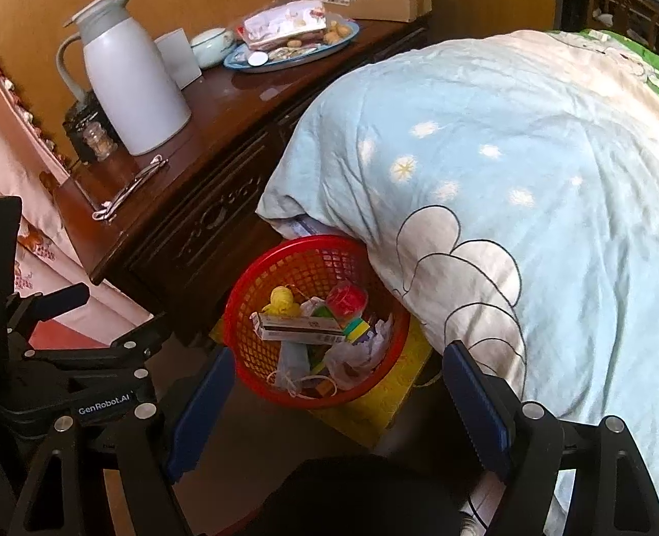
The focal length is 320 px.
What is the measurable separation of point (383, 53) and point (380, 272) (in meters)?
0.65

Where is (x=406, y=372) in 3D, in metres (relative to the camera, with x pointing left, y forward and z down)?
(-0.118, 0.461, 0.163)

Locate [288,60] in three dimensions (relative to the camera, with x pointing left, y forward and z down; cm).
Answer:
(8.2, 50.6, -39.7)

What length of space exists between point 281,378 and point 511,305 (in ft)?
0.94

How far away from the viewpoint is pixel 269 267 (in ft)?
1.31

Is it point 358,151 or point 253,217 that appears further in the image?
point 253,217

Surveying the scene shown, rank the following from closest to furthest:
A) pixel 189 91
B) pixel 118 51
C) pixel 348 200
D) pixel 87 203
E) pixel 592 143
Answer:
pixel 592 143 → pixel 348 200 → pixel 118 51 → pixel 87 203 → pixel 189 91

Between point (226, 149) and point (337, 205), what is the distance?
256mm

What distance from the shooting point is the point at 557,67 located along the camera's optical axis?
0.22 m

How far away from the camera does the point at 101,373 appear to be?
0.376ft

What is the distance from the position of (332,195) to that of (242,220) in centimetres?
30.7

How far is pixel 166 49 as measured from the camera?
0.52m

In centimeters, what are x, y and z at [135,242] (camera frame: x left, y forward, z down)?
(26.8, 37.5, -3.4)

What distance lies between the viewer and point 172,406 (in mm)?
77

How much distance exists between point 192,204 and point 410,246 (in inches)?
14.20

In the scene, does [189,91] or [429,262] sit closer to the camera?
[429,262]

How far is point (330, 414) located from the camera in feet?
1.48

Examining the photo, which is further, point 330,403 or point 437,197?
point 330,403

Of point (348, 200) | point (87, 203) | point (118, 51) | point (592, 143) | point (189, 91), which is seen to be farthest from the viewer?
point (189, 91)

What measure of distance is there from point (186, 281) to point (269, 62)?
1.450 ft

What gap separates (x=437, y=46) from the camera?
27.5 cm

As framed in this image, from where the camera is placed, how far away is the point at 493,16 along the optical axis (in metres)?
0.61

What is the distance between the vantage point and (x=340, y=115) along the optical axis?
0.787 ft
